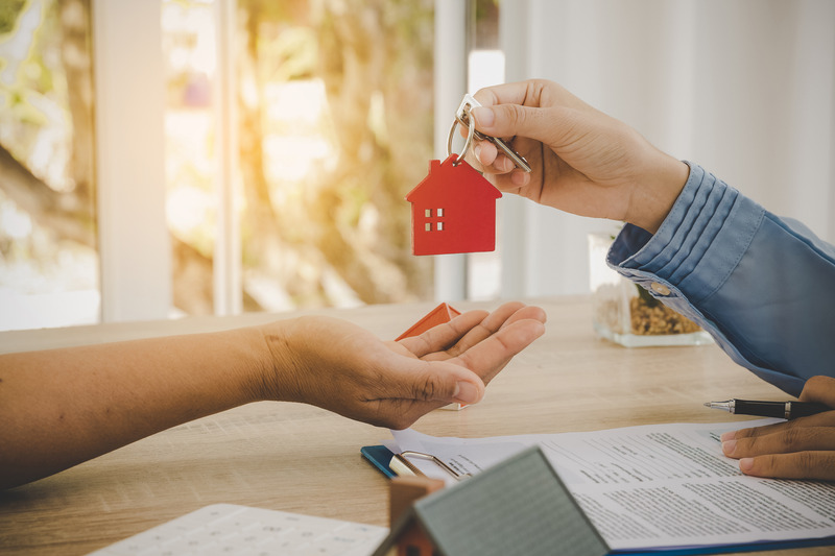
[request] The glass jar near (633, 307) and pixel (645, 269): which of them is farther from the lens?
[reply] The glass jar near (633, 307)
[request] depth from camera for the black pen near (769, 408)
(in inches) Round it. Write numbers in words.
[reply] Twenty-seven inches
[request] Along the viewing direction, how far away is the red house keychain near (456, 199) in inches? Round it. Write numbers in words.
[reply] Twenty-nine inches
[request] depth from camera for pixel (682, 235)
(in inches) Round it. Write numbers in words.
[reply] Thirty inches
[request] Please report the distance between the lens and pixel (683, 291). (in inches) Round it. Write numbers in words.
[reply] Thirty inches
